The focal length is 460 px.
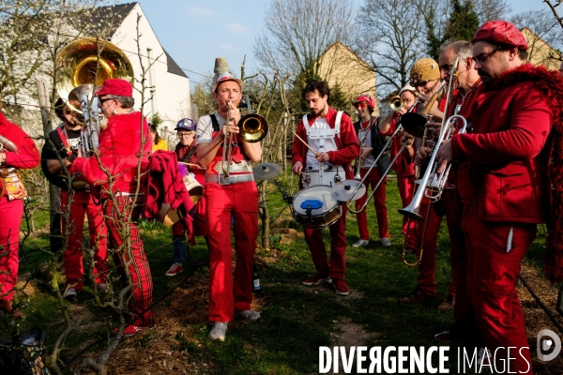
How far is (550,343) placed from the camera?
334 centimetres

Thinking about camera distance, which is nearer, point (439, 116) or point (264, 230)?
point (439, 116)

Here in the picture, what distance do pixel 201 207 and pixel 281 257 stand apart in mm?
2438

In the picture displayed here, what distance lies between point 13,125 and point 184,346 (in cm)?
270

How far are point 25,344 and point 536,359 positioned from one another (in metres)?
3.35

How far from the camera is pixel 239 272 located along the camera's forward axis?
165 inches

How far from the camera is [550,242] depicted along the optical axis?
2512mm

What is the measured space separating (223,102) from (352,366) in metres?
2.39

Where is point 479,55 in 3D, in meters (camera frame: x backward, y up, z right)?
(-2.65, 0.76, 1.15)

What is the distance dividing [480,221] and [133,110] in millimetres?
3023

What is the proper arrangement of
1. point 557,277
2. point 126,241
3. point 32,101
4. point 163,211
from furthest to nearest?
1. point 32,101
2. point 163,211
3. point 126,241
4. point 557,277

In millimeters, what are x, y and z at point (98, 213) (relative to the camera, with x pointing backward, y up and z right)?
(-4387, -247, -1748)

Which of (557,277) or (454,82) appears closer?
(557,277)

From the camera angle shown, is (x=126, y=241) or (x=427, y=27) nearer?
(x=126, y=241)

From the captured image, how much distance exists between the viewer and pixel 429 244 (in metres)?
4.45

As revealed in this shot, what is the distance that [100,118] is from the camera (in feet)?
13.9

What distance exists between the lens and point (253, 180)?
13.8ft

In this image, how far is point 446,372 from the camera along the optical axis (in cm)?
324

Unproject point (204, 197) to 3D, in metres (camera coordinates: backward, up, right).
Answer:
(-4.06, -0.09, -0.69)

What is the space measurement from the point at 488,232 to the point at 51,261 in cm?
242

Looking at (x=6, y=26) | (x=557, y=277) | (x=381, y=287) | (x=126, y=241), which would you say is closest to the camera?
(x=557, y=277)

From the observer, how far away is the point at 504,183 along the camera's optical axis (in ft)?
8.19

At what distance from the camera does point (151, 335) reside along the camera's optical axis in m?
3.71
